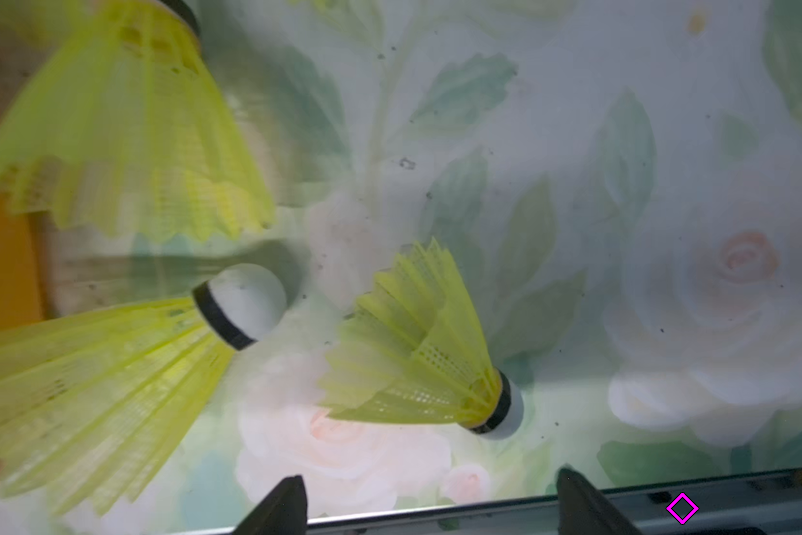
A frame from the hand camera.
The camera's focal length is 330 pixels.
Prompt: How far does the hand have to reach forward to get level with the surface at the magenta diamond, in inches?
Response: 1.8

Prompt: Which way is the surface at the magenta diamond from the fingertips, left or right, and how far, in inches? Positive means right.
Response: 5.4

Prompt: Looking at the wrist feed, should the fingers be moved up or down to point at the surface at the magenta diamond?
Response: down

